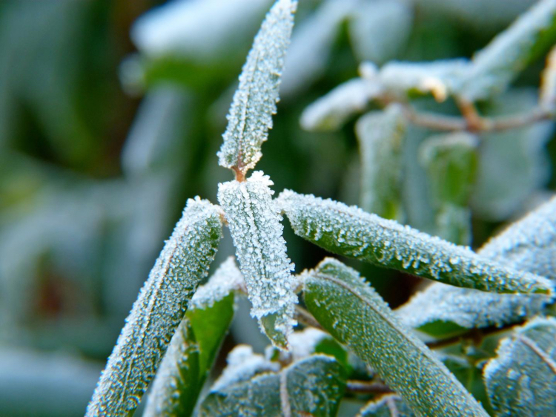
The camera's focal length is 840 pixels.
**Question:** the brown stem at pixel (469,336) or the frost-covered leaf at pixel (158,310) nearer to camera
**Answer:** the frost-covered leaf

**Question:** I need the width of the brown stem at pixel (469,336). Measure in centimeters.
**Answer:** 0.3 cm

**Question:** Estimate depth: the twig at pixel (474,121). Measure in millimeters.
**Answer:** 255 mm

